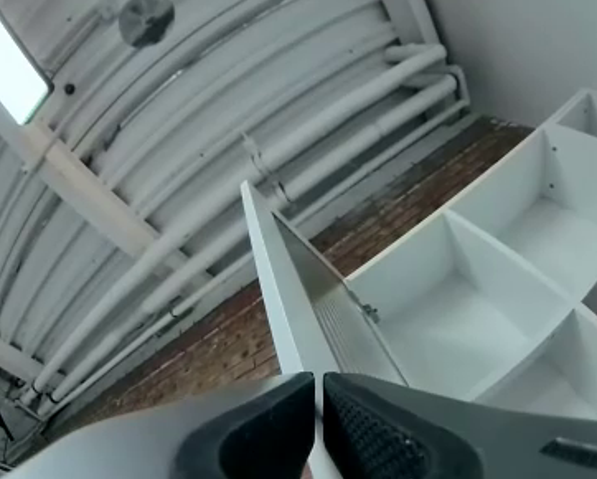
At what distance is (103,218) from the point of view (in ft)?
3.508

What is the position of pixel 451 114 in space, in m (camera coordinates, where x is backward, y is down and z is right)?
(-1.041, -0.627, 0.743)

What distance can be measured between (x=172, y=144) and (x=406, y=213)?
1.169 meters

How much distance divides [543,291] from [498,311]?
22.0 cm

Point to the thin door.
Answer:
[287,278]

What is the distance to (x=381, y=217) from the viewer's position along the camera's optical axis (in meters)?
1.043

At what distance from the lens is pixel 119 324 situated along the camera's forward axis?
1172 mm

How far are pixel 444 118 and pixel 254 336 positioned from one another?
134.4 cm

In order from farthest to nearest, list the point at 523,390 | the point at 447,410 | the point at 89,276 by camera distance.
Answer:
the point at 89,276, the point at 523,390, the point at 447,410

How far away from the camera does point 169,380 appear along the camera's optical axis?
1106 millimetres

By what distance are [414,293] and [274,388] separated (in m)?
0.611

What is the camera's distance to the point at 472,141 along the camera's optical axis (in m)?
1.032

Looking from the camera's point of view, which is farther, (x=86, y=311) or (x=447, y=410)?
(x=86, y=311)

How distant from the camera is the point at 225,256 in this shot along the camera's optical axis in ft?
4.016

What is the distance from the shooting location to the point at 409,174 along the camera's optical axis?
3.723 feet

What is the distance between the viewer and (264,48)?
1061mm

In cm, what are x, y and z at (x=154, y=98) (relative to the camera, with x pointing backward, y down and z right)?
(-104.4, -68.6, -70.3)

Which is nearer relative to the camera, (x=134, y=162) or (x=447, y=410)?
(x=447, y=410)
